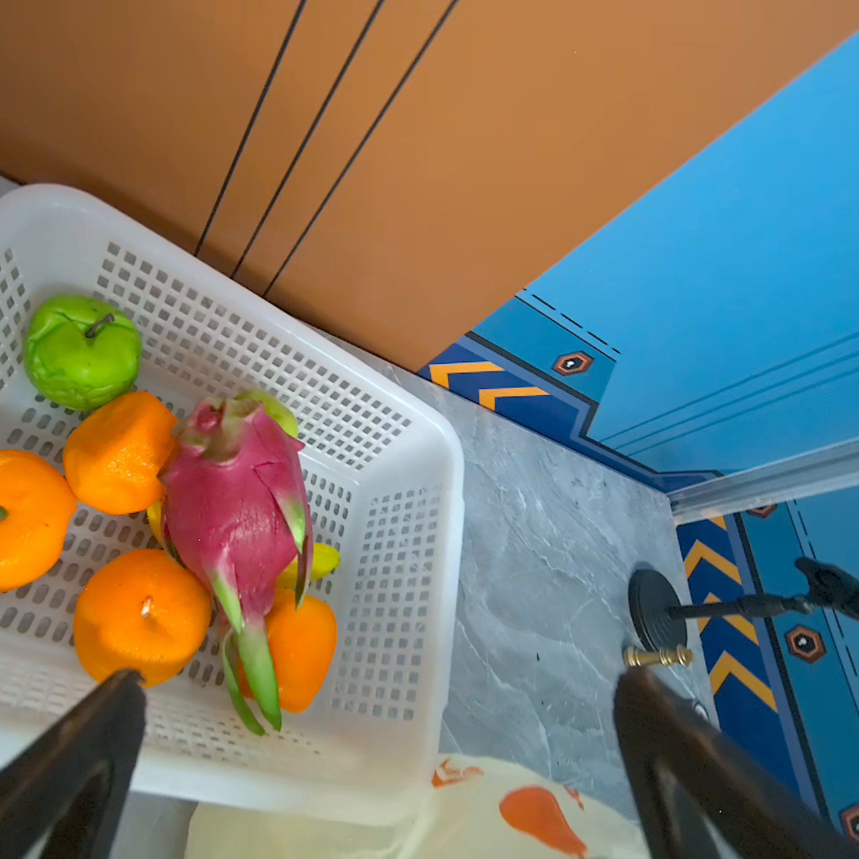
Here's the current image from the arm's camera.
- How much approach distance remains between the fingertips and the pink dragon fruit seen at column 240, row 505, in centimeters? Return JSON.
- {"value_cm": 16}
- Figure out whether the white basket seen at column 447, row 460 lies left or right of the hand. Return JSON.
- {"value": "right"}
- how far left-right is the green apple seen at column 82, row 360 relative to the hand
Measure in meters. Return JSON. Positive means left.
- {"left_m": 0.19}
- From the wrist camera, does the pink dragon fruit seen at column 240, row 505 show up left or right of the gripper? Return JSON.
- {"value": "left"}
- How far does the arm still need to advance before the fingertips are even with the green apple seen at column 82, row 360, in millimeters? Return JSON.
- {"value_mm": 219}
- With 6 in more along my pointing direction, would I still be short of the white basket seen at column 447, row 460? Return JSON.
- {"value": true}
